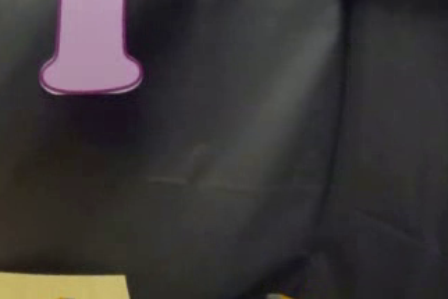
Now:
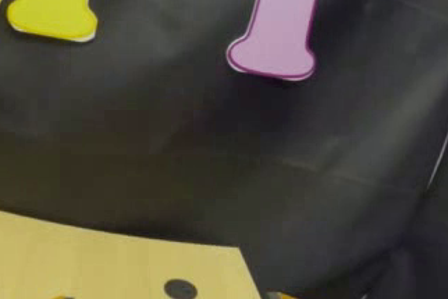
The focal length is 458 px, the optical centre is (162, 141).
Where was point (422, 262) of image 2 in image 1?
[346, 261]
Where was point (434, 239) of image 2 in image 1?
[353, 236]
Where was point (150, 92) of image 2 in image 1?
out of view
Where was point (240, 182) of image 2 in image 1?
[108, 206]
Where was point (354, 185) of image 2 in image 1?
[239, 191]
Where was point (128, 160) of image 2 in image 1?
out of view
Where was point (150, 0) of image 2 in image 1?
out of view
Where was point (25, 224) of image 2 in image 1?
out of view
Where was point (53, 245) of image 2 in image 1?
out of view
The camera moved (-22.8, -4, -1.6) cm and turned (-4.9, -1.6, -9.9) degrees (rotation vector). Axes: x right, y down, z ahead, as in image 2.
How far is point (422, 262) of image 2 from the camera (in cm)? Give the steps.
Same point in image 1: (346, 261)
Lens distortion: too large to triangulate
Depth by eye ≈ 85.7 cm
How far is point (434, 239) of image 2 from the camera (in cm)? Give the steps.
Same point in image 1: (353, 236)
Lens distortion: too large to triangulate
Depth by eye ≈ 84.1 cm
